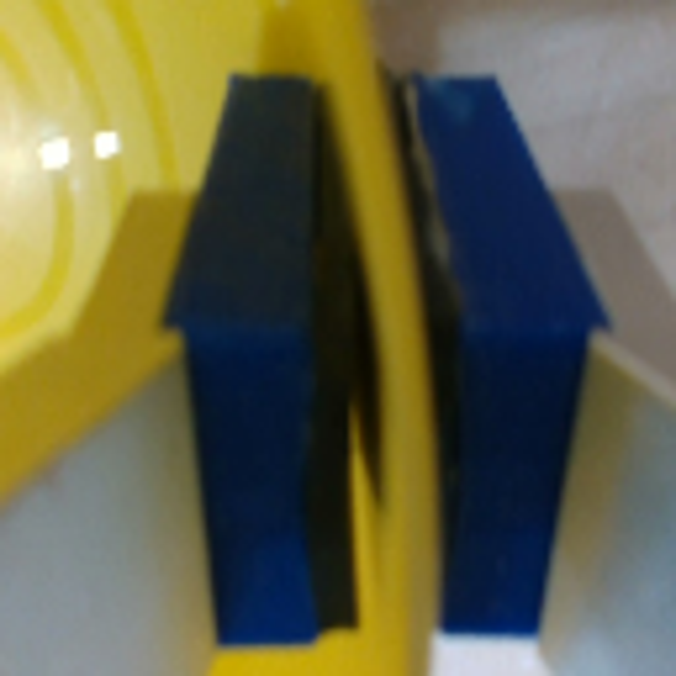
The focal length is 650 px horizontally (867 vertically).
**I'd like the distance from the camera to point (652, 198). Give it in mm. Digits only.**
92

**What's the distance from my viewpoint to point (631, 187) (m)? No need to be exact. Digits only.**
0.09

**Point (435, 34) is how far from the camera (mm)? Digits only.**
83

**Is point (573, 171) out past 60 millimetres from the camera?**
yes

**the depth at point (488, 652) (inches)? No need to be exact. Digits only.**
5

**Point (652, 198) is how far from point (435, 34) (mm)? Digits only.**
35

